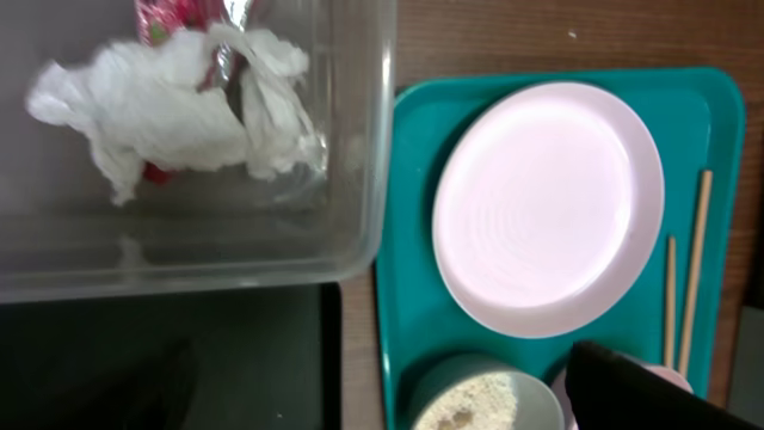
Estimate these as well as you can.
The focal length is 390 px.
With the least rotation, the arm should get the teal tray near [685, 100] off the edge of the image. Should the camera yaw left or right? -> left
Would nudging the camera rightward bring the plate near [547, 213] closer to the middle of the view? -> yes
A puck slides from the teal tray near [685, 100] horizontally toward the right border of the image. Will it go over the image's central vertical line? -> no
